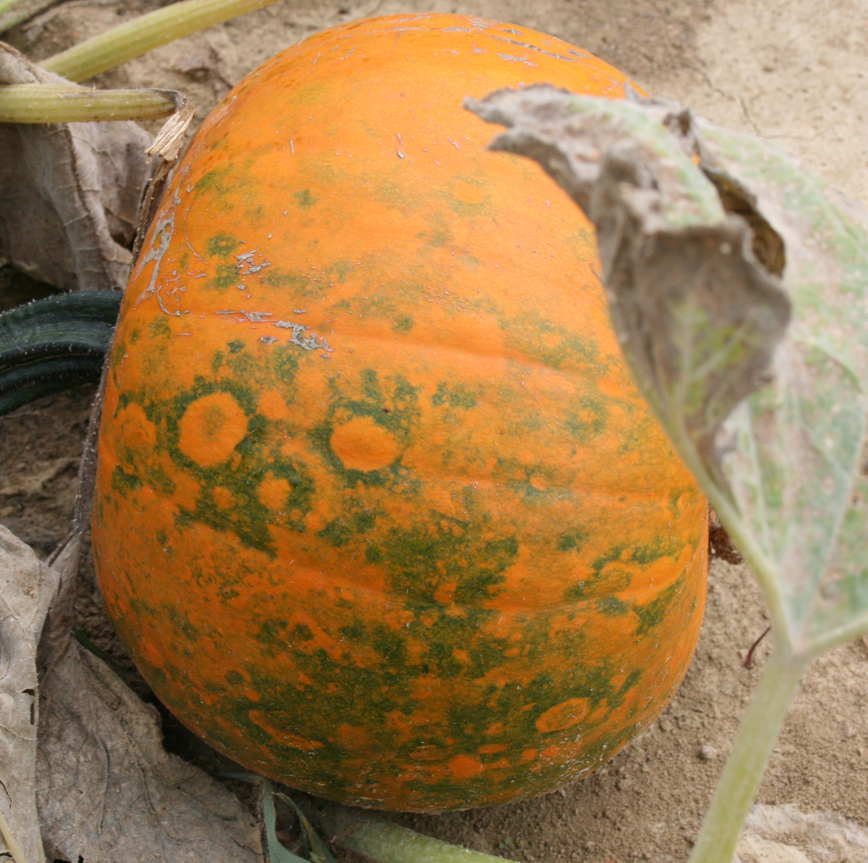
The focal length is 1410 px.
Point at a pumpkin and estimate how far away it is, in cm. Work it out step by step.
Location: (391, 439)
Endpoints: (331, 32), (446, 809)
Span in the image = √((446 - 331)² + (809 - 32)²) = 785 px
Actual span ≈ 29.0 cm
Distance from the camera = focal length · actual span / span in the image = 1410 · 29.0 / 785 = 52.1 cm
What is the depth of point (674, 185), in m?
0.39
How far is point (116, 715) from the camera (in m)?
0.61
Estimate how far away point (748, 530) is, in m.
0.40
